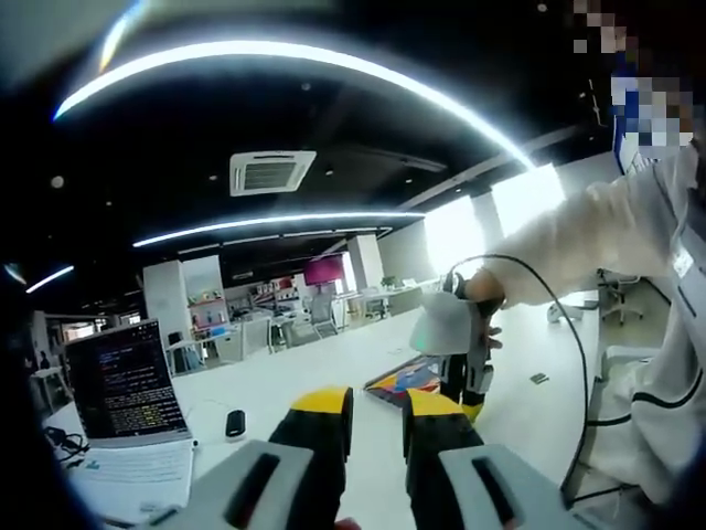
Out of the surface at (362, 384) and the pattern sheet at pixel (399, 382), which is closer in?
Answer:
pattern sheet at pixel (399, 382)
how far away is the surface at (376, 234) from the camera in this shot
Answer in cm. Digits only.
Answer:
563.6
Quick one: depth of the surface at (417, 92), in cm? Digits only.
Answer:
147.9
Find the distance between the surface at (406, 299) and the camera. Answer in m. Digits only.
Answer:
4.818
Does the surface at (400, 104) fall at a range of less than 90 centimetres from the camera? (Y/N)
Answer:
N.
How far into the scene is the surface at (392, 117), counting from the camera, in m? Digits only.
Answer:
2.118
